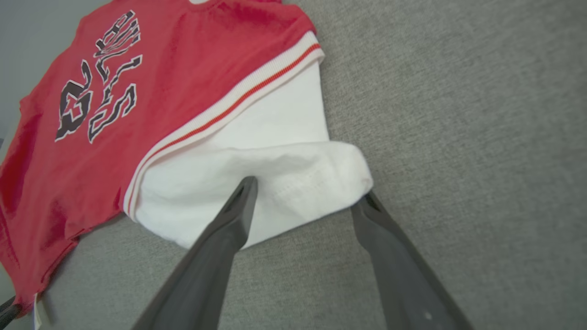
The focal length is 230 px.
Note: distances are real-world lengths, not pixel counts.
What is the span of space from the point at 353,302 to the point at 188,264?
71 mm

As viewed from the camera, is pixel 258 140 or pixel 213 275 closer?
pixel 213 275

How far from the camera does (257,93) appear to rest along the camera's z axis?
4.68 inches

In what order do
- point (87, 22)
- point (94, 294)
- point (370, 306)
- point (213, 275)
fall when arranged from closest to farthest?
point (213, 275)
point (370, 306)
point (94, 294)
point (87, 22)

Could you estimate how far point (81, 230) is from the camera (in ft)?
0.567

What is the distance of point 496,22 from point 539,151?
0.055 m

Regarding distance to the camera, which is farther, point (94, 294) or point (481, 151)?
point (94, 294)

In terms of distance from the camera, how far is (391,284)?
0.207ft

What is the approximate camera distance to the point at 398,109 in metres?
0.098

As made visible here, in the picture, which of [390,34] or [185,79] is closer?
[390,34]

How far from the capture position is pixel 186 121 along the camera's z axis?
134 mm

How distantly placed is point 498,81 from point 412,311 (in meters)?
0.089

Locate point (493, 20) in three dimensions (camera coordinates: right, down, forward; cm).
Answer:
(8.3, -5.9, 8.8)

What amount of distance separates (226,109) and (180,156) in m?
0.037

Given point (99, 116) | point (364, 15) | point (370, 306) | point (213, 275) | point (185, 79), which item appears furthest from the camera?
point (99, 116)

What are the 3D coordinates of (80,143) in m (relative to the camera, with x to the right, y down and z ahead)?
(-0.196, -0.020, 0.202)

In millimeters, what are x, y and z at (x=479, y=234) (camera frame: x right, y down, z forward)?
(68, 25, 80)

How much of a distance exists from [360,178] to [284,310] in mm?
73

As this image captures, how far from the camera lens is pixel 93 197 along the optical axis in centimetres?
16.2

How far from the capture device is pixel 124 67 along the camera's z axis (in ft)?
0.655

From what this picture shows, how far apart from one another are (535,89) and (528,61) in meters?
0.011

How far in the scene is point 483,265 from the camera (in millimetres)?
78

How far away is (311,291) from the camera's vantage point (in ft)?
0.339
